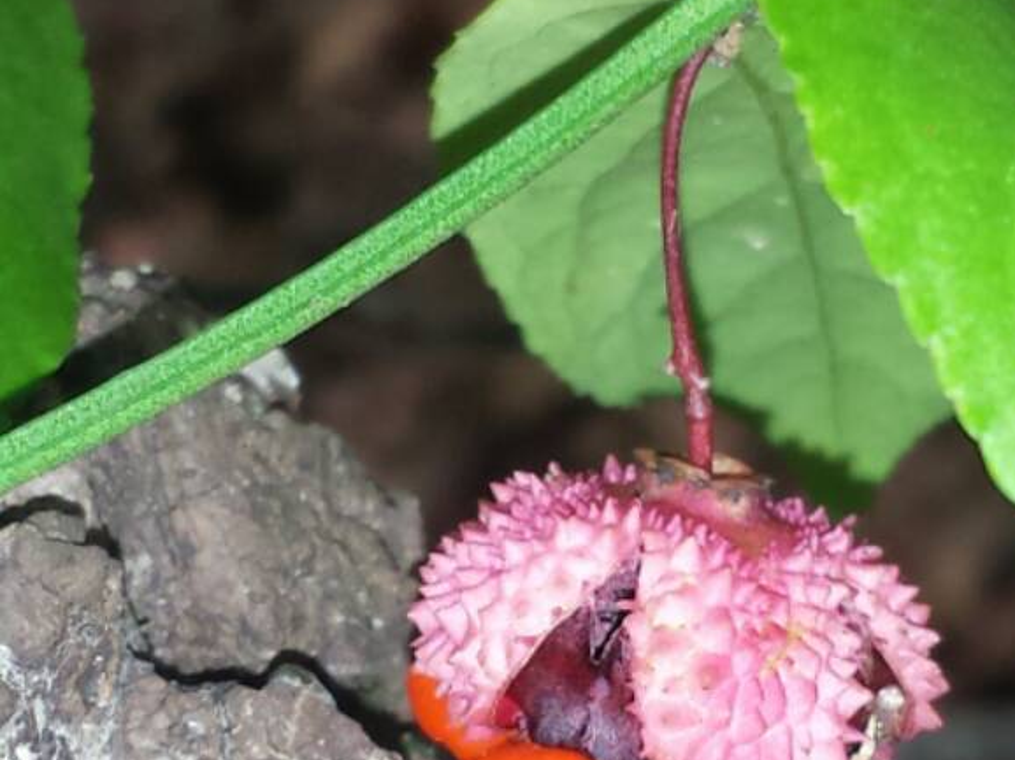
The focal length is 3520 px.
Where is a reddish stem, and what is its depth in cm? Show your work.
Location: (676, 272)
Opposite edges: (683, 65), (698, 466)
Span in the image = √((698 - 683)² + (466 - 65)²) = 401 px
Physical span ≈ 1.3 cm
Distance from the camera = focal length · physical span / span in the image = 3520 · 1.3 / 401 = 11.4 cm
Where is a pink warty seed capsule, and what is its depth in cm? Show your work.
Location: (680, 632)
Opposite edges: (422, 580), (943, 690)
Span in the image = √((943 - 422)² + (690 - 580)²) = 532 px
Physical span ≈ 1.7 cm
Distance from the camera = focal length · physical span / span in the image = 3520 · 1.7 / 532 = 11.2 cm
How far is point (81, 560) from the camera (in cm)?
11.6
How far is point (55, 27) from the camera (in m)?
0.125
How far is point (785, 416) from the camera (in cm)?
14.2
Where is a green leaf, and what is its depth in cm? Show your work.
Location: (733, 225)
Opposite edges: (469, 28), (905, 446)
Span in the image = √((905 - 469)² + (446 - 28)²) = 604 px
Physical span ≈ 2.3 cm
Distance from the camera = focal length · physical span / span in the image = 3520 · 2.3 / 604 = 13.4 cm
